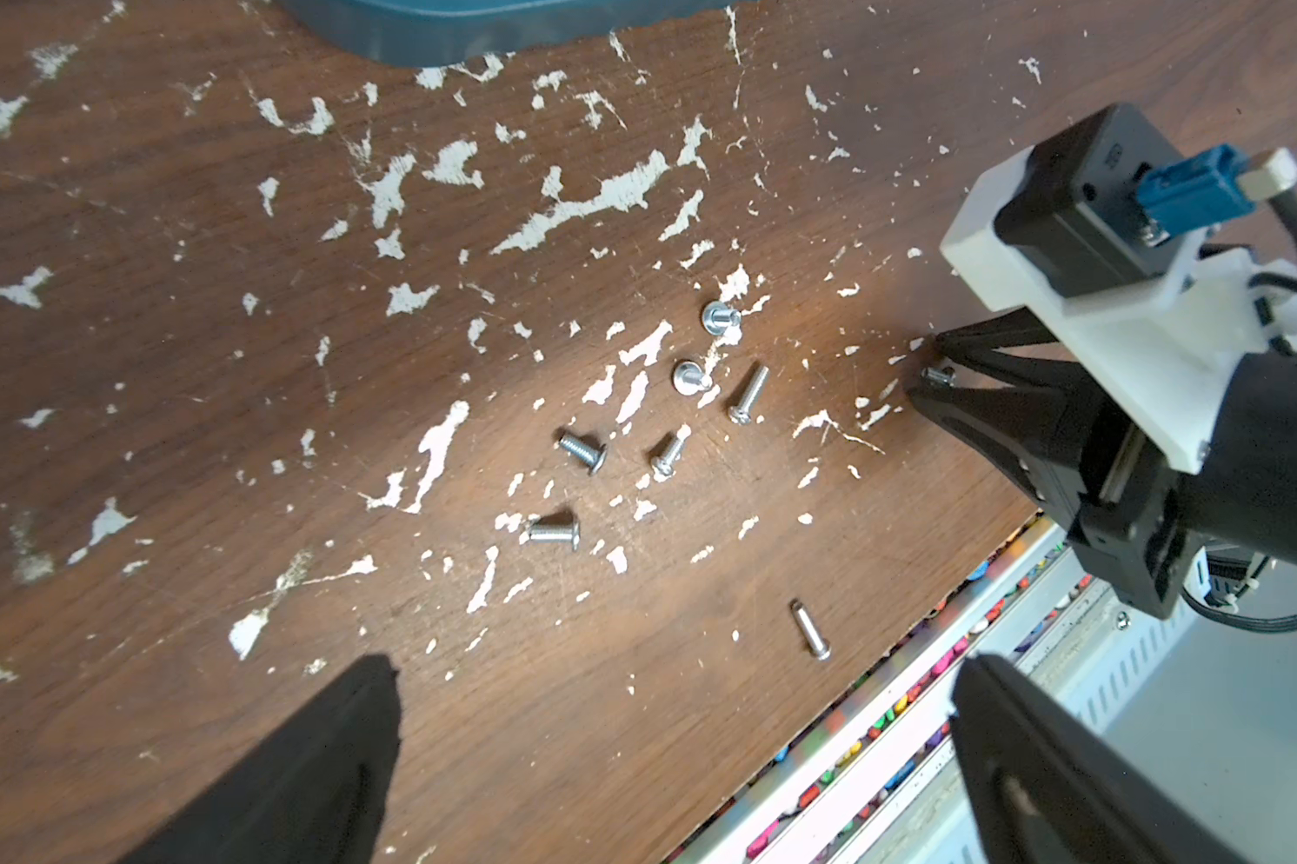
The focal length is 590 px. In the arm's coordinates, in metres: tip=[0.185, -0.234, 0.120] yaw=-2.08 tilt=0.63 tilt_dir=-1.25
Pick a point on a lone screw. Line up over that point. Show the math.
Lone screw: at (810, 628)
Spot straight below the gripper: (524, 512)
Error right in the picture: about 0.115 m
Error up in the picture: about -0.058 m
Picture right, in the arm's axes = (cos(yaw), sin(yaw)) = (cos(-2.08), sin(-2.08)) = (-0.487, -0.873)
Picture up, in the arm's axes = (-sin(yaw), cos(yaw)) = (0.873, -0.487)
Move = error right * picture right + error up * picture up = 0.115 * (-0.487, -0.873) + (-0.058) * (0.873, -0.487) = (-0.107, -0.072) m
New position = tip + move = (0.185, -0.234) + (-0.107, -0.072) = (0.078, -0.306) m
Distance to move = sqrt((-0.107)^2 + (-0.072)^2) = 0.129 m
Lined up before the move (within 0.02 m)? 0.129 >= 0.02, so no
